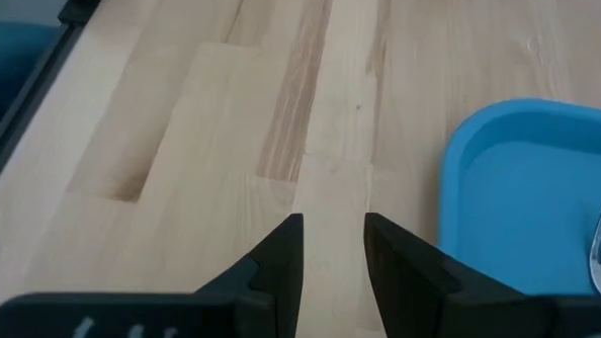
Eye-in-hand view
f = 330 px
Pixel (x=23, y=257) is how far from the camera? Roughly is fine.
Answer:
0.19 meters.
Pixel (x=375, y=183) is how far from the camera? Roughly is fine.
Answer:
0.21 meters.
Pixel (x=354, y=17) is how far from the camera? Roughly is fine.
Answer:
0.26 meters.
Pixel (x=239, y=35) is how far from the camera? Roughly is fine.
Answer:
0.25 meters.
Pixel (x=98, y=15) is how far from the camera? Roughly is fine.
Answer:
0.26 meters.
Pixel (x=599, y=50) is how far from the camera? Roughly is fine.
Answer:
0.25 meters.
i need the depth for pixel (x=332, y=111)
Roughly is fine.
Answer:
0.23 meters.
